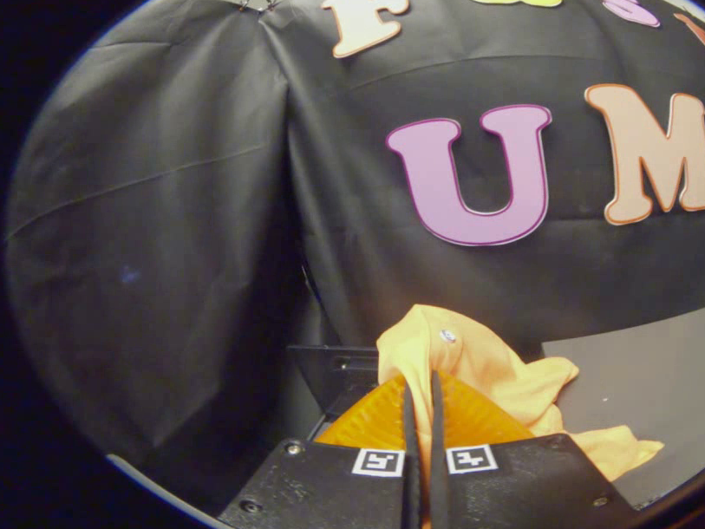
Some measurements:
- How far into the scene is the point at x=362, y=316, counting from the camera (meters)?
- roughly 0.679 m
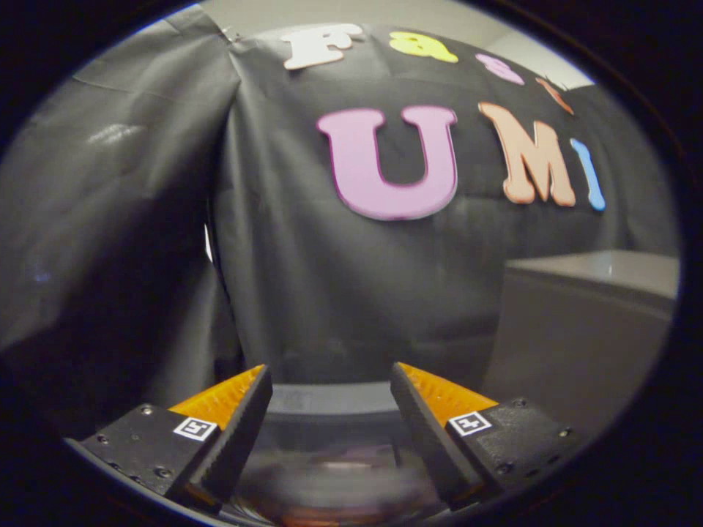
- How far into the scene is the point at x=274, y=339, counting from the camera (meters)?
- roughly 0.323 m
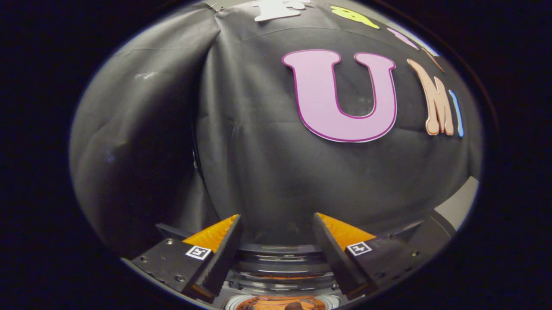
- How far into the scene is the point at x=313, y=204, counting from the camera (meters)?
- roughly 0.367 m
